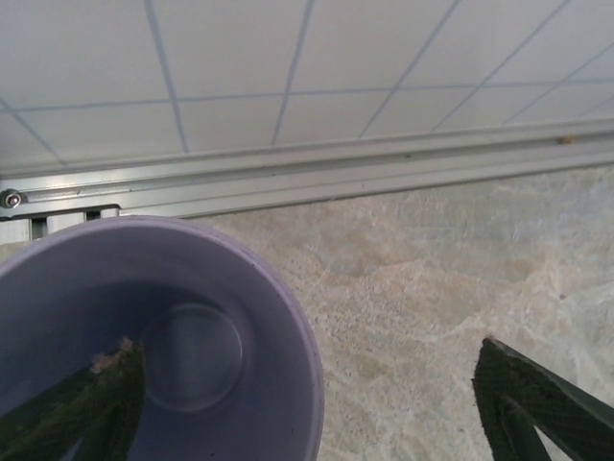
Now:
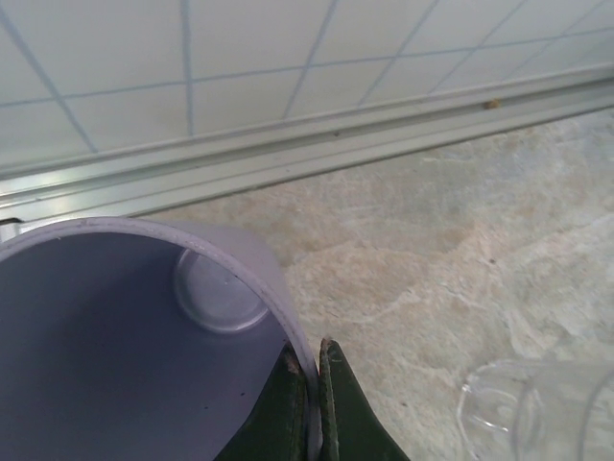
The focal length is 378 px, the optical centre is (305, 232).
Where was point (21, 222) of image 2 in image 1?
[120, 208]
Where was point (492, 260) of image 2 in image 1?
[562, 296]
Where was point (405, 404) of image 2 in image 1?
[462, 430]
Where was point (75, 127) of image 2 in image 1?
[180, 127]
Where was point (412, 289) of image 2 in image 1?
[477, 315]
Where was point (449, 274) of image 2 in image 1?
[516, 304]
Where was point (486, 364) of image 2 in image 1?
hidden
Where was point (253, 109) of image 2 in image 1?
[336, 125]
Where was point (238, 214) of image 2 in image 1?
[316, 222]
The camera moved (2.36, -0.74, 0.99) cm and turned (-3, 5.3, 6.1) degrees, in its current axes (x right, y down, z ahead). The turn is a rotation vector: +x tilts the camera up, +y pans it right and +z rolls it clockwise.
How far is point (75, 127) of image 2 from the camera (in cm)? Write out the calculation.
Same point in image 1: (180, 127)
Lens distortion: small
Without the rotation = (180, 127) rotated by (3, -5.3, -6.1) degrees = (125, 118)
Shift in x = 125 − 75 = 50 px
Pixels from centre = 125 − 305 = -180 px
Depth = (focal length × move right − pixels from centre × move ahead) ÷ shift = (378 × 2.36 − (-180) × 0.99) ÷ 50 = (892.08 − (-178.2)) ÷ 50 = 1070.28 ÷ 50 = 21.4 cm
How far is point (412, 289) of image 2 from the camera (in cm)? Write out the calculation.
Same point in image 1: (477, 315)
Lens distortion: small
Without the rotation = (477, 315) rotated by (3, -5.3, -6.1) degrees = (442, 276)
Shift in x = 442 − 412 = 30 px
Pixels from centre = 442 − 305 = 137 px
Depth = (focal length × move right − pixels from centre × move ahead) ÷ shift = (378 × 2.36 − 137 × 0.99) ÷ 30 = (892.08 − 135.63) ÷ 30 = 756.45 ÷ 30 = 25.2 cm
